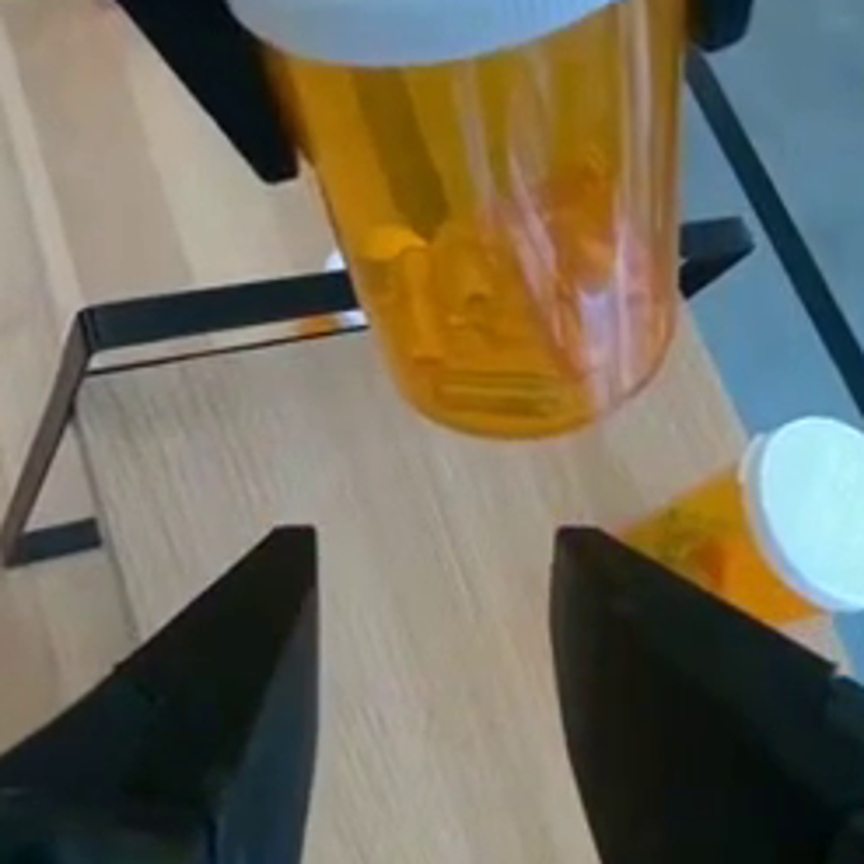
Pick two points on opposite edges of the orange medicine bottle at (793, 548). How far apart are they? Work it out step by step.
Actual span ≈ 4.0 cm
Edge pixels: (734, 465), (840, 613)
Apparent span = √((840 − 734)² + (613 − 465)²) = 182 px
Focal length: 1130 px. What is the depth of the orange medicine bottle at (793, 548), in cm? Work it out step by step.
Depth = focal length × actual span ÷ apparent span = 1130 × 4.0 ÷ 182 = 24.8 cm
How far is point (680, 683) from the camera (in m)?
0.08
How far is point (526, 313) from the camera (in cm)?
12.4
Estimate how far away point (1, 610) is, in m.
0.39
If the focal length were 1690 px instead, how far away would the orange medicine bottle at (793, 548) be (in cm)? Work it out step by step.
Depth = focal length × actual span ÷ apparent span = 1690 × 4.0 ÷ 182 = 37.1 cm
